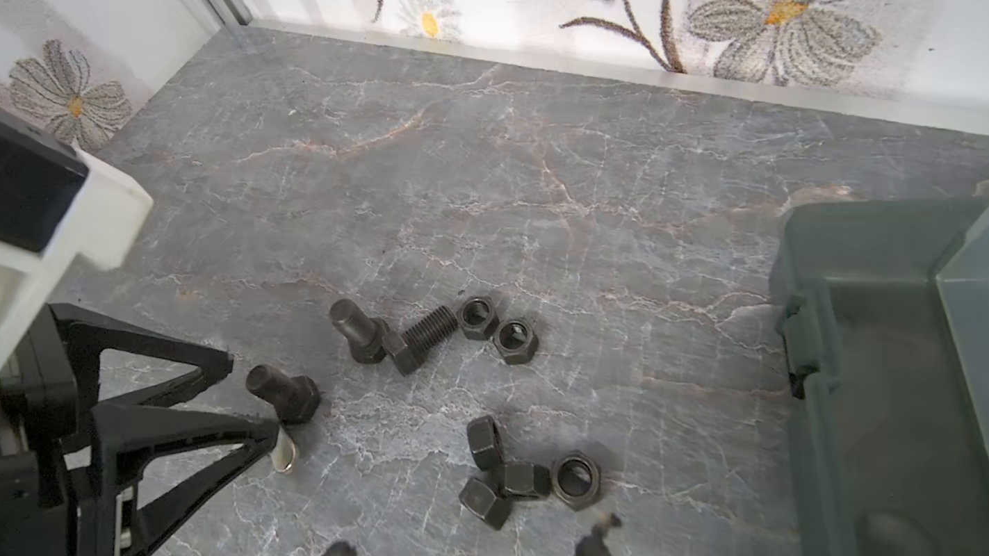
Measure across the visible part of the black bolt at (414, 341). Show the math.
True span ≈ 4.0 cm
Edge pixels: (392, 356), (455, 316)
Span in the image = √((455 - 392)² + (356 - 316)²) = 75 px
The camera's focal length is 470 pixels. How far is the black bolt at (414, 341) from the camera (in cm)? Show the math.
Distance from the camera = focal length · true span / span in the image = 470 · 4.0 / 75 = 25.1 cm
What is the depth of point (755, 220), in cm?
24.7
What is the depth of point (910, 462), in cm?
17.9
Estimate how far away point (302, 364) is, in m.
0.292
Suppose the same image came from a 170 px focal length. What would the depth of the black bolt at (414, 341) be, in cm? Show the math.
Distance from the camera = focal length · true span / span in the image = 170 · 4.0 / 75 = 9.1 cm
